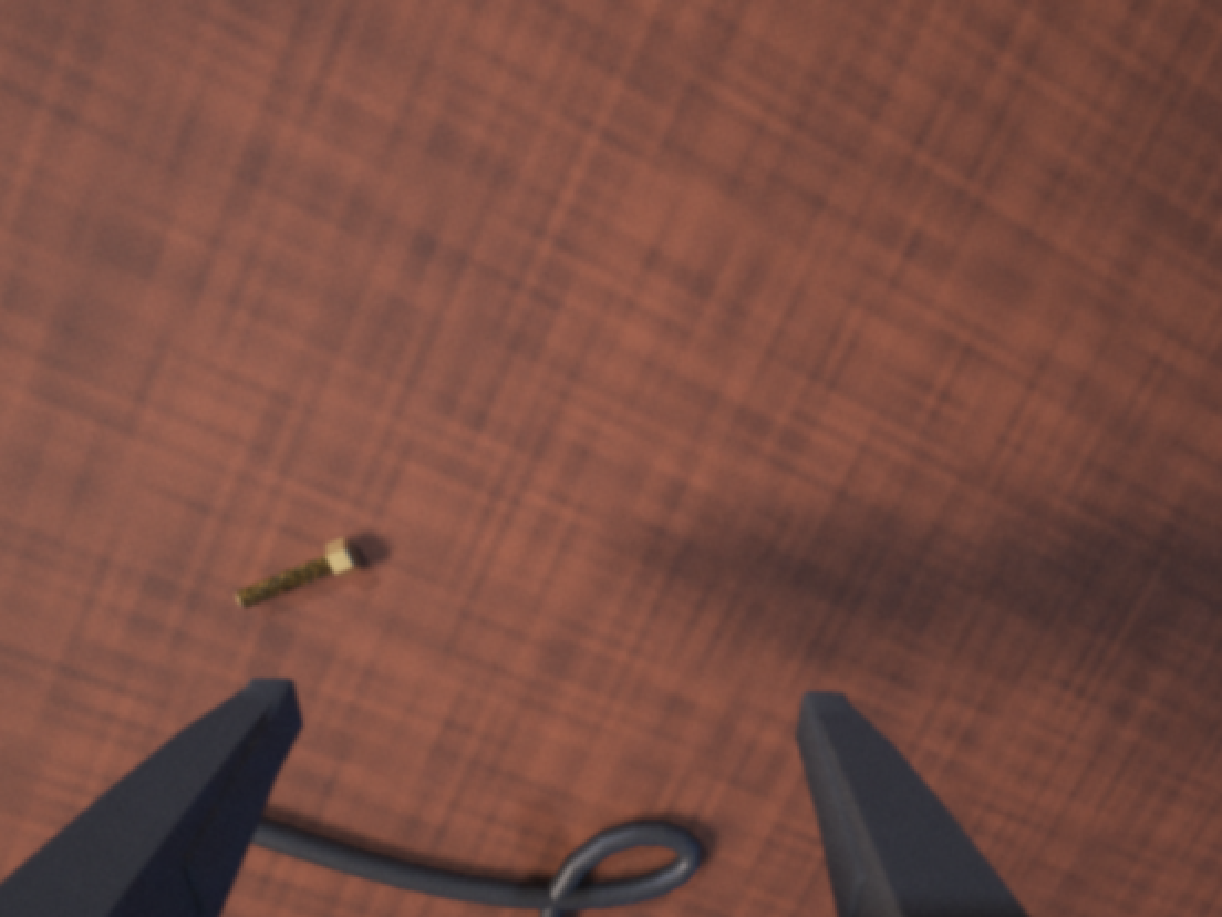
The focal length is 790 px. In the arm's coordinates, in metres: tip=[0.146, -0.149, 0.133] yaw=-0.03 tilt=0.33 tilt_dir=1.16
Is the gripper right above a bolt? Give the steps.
Bolt: at (302, 574)
Where the gripper would land: (539, 594)
Error right in the picture ≈ -0.056 m
Error up in the picture ≈ 0.007 m
Picture right, in the arm's axes = (cos(yaw), sin(yaw)) = (cos(-0.03), sin(-0.03)) = (1.000, -0.030)
Picture up, in the arm's axes = (-sin(yaw), cos(yaw)) = (0.030, 1.000)
Move = error right × picture right + error up × picture up = -0.056 × (1.000, -0.030) + 0.007 × (0.030, 1.000) = (-0.056, 0.009) m
Target = tip + move = (0.146, -0.149) + (-0.056, 0.009) = (0.090, -0.140) m
Distance to move = √((-0.056)² + 0.009²) = 0.057 m
Lined up (within 0.02 m)? 0.057 ≥ 0.02, so no
